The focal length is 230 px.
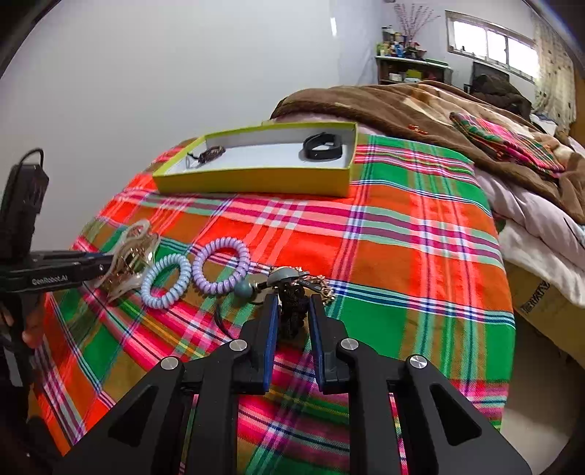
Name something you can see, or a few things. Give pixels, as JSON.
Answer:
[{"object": "dark knotted bracelet", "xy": [290, 306]}]

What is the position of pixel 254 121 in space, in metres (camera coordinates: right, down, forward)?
(-0.203, -0.693, 1.114)

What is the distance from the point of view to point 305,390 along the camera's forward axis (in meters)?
0.107

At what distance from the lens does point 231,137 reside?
0.359 m

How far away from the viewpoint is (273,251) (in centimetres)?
18.2

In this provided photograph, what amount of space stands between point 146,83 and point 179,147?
60.8cm

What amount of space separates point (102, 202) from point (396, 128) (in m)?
1.115

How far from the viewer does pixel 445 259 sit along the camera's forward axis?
0.147 meters

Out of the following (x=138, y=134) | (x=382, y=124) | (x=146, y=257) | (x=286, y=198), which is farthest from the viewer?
(x=138, y=134)

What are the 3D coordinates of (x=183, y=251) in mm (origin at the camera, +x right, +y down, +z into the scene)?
(-103, 5, 199)

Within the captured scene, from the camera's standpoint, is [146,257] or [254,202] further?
[254,202]

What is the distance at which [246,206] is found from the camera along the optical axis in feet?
0.756

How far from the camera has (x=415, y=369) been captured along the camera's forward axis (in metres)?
0.060

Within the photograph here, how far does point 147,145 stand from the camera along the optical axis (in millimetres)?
778

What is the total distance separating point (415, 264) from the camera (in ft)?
0.490

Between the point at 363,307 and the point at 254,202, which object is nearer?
the point at 363,307

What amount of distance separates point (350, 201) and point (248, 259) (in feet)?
0.366
